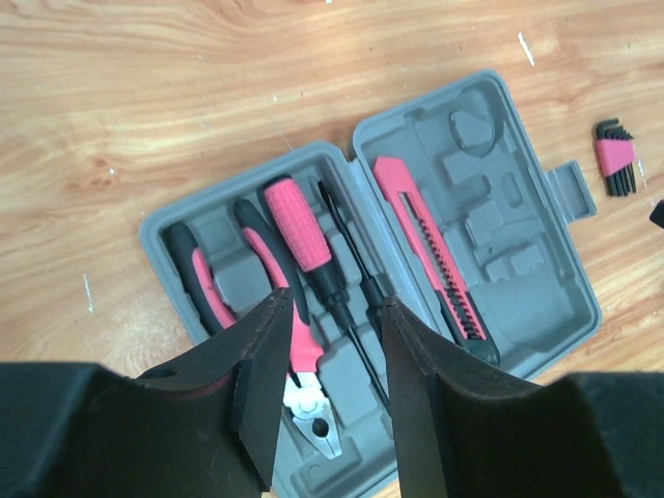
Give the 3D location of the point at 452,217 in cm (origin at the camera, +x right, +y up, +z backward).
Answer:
(7.8, 2.4, -27.5)

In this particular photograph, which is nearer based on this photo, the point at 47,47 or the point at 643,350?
the point at 47,47

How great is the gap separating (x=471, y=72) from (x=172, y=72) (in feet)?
0.672

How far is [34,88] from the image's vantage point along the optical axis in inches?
8.54

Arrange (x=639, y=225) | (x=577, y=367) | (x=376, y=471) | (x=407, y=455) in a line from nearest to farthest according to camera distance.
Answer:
(x=407, y=455)
(x=376, y=471)
(x=577, y=367)
(x=639, y=225)

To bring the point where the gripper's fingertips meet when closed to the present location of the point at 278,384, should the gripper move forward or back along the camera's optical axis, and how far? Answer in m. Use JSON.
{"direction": "back", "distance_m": 0.028}

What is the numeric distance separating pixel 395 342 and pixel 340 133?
18.4 cm

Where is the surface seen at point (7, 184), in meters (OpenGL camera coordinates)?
(-0.175, 0.036, -0.212)

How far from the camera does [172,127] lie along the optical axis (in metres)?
0.236

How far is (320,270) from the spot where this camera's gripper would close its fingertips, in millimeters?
89

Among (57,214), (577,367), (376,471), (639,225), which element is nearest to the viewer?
(57,214)

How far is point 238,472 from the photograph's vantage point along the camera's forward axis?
0.249 ft

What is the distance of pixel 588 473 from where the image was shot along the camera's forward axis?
33mm

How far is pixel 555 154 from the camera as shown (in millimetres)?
313

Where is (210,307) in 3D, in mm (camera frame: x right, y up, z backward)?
(-69, -30, -218)

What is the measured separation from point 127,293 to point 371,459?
179mm

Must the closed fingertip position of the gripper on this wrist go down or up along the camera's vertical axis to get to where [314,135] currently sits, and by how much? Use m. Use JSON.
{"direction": "up", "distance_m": 0.094}

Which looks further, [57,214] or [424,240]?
[424,240]

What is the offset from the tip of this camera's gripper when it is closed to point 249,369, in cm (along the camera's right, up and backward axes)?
(-1.7, -0.5, 6.8)

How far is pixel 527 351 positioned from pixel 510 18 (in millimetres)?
249

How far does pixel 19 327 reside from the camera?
0.695ft

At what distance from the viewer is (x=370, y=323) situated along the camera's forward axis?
0.252 metres

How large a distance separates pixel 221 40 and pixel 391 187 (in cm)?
13.7

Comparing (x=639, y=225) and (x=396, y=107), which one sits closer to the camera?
(x=396, y=107)

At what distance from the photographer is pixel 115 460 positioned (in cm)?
4.0

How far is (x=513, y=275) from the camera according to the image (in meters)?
0.277

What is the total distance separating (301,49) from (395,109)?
7.3 centimetres
